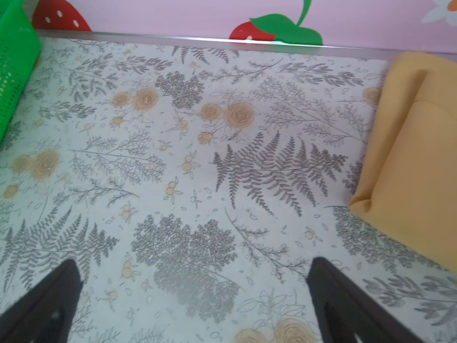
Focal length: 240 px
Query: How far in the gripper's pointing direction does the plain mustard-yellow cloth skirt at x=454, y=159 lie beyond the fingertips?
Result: 144 mm in the pointing direction.
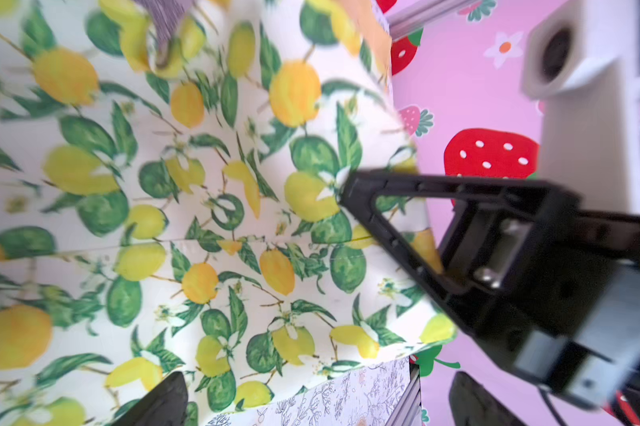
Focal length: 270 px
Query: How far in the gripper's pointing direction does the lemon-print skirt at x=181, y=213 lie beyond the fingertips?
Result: 89 mm in the pointing direction.
